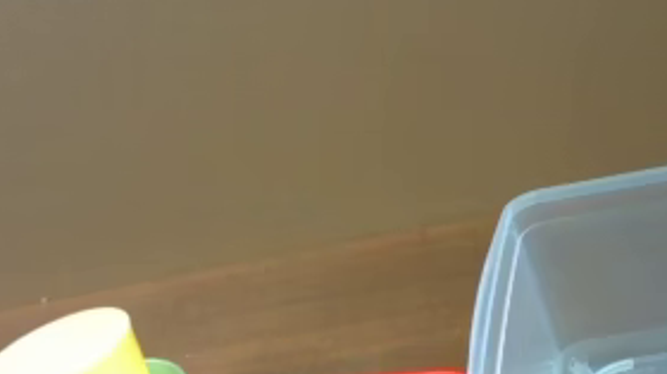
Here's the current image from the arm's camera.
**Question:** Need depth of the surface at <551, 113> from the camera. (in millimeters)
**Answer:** 564 millimeters

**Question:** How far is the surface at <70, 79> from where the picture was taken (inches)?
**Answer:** 25.8 inches

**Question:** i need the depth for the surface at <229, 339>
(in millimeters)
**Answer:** 569 millimeters

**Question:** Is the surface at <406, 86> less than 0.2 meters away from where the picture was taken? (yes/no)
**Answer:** no

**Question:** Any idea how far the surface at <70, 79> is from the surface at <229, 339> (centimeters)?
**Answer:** 24.6 centimeters

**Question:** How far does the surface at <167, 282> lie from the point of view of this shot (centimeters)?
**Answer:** 70.6 centimeters

